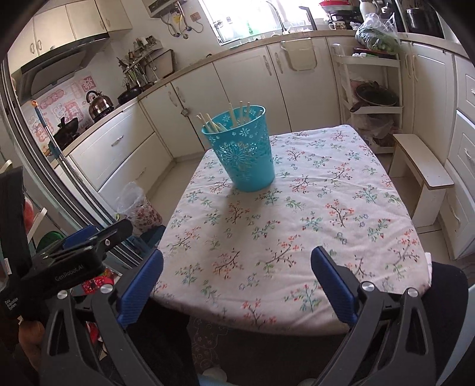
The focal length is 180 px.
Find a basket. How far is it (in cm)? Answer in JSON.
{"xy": [243, 148], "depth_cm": 32.1}
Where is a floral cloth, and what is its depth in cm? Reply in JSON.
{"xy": [236, 251], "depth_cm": 30.7}
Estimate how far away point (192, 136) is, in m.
1.440
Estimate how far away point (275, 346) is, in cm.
47.7
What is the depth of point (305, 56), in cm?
70.9
